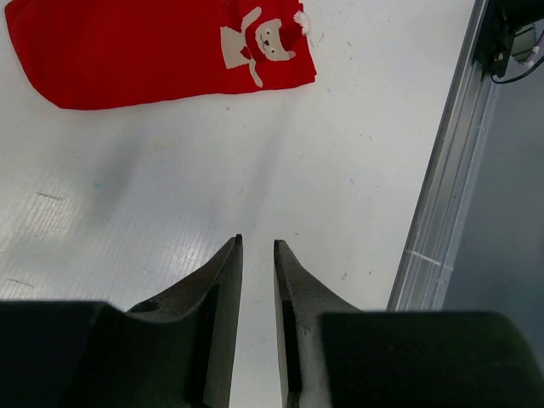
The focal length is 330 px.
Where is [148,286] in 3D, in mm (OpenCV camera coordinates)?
(-103, 67, 278)

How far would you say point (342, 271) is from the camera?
1.249 ft

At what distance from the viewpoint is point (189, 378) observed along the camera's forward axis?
0.06m

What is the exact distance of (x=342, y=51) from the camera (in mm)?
368

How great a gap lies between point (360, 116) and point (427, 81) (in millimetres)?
132

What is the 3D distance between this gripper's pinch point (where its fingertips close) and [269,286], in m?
0.20

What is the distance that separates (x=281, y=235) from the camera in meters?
0.34

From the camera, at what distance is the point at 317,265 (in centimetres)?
36.3

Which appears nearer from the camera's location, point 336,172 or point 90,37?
point 90,37

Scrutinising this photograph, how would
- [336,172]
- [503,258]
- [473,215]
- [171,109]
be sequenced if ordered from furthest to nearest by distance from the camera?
1. [503,258]
2. [473,215]
3. [336,172]
4. [171,109]

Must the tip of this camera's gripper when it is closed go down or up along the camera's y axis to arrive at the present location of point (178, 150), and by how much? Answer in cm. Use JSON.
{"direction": "up", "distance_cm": 6.5}

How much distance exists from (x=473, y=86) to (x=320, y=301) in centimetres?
53.4

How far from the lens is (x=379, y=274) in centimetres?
40.9

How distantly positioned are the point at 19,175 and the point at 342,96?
1.013ft

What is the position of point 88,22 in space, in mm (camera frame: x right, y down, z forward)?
(-133, -135, 241)

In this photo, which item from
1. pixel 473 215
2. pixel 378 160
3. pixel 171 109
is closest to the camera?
pixel 171 109

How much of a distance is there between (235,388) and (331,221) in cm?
19.6

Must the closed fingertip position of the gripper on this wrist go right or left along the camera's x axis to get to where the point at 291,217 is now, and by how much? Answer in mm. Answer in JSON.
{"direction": "right", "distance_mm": 28}

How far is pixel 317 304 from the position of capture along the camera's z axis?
78 mm

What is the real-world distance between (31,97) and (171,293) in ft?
0.76

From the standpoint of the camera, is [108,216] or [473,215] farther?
[473,215]

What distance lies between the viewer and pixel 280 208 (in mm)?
337

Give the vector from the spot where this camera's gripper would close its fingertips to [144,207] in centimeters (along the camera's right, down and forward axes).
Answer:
(-9.9, -1.6, 12.5)

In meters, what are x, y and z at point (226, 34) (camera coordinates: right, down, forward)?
(-0.039, -0.151, 0.290)

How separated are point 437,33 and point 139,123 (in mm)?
409

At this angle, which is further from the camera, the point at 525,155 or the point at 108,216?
the point at 525,155

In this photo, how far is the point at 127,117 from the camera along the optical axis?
0.871 feet
